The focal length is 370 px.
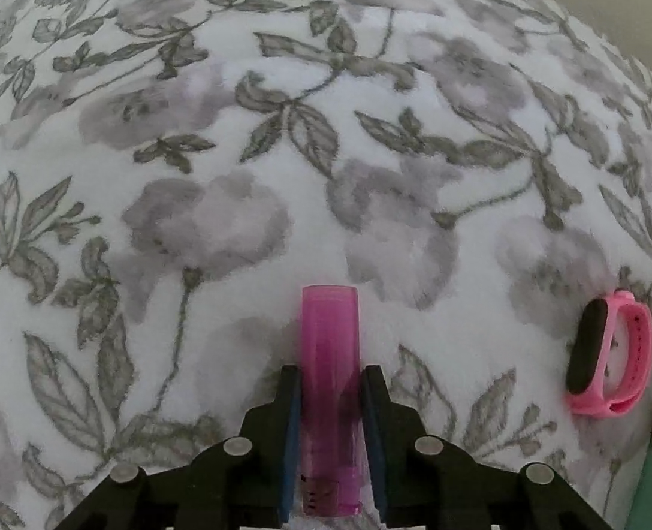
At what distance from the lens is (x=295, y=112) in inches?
6.26

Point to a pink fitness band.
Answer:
(611,363)

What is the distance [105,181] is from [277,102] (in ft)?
0.286

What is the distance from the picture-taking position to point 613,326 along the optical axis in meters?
0.122

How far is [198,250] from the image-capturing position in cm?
13.7

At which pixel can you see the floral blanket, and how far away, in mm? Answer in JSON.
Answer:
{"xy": [208, 141], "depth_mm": 151}

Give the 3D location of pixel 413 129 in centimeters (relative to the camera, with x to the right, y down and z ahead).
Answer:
(4.1, -6.4, 16.1)

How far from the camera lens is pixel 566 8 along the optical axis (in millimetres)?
233

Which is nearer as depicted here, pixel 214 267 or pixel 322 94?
pixel 214 267

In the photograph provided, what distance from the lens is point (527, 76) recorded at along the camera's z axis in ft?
0.574

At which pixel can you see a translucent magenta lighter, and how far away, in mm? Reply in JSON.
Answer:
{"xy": [330, 352], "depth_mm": 119}

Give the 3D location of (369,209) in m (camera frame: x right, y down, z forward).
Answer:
(0.017, -0.022, 0.147)

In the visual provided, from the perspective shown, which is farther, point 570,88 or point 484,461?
point 570,88

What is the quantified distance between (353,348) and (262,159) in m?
0.086

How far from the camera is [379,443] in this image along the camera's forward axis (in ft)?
0.270

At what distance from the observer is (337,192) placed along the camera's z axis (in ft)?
0.487

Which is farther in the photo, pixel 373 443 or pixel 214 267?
pixel 214 267

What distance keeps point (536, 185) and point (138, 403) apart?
20.0cm

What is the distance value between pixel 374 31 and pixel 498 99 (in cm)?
8.0

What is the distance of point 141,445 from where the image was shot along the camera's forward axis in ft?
0.369
